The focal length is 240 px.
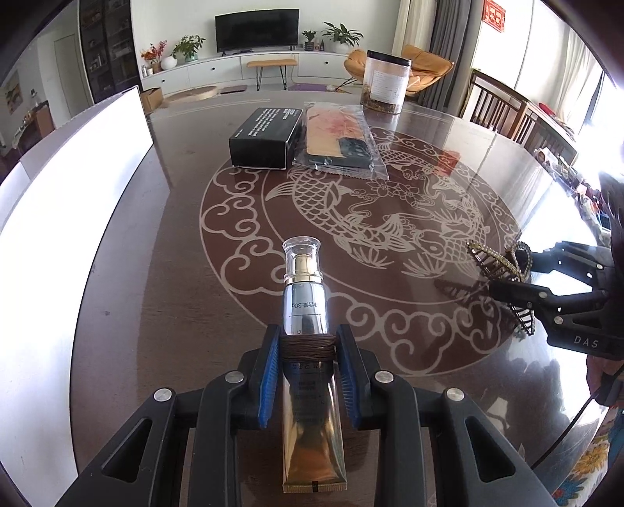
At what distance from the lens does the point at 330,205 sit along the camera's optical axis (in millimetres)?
198

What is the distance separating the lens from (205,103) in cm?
36.0

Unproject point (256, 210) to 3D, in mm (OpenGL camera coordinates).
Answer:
(-41, 50, -191)

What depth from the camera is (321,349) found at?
10.4cm

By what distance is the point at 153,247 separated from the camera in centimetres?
16.7

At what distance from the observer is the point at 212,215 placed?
186 mm

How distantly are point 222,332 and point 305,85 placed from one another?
2.65 m

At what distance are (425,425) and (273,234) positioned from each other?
155 millimetres

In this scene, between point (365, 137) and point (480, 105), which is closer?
point (365, 137)

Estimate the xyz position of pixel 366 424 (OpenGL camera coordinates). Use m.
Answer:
(0.019, -0.049, -0.063)

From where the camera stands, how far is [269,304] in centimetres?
14.7

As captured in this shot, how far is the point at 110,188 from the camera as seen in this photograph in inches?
7.05

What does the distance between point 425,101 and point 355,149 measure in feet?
8.68

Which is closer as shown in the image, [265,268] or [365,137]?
[265,268]

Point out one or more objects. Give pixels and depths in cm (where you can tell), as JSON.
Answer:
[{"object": "black lid", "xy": [389, 58]}, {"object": "clear bag", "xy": [339, 140]}, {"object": "round glass table", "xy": [176, 254]}, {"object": "black box", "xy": [265, 137], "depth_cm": 19.8}, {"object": "white box", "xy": [78, 187]}, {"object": "gold cosmetic tube", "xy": [306, 312], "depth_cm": 11.2}]

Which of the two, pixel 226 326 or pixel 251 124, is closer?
pixel 226 326

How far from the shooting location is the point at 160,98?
1.73 m

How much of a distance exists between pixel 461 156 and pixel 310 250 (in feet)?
1.12
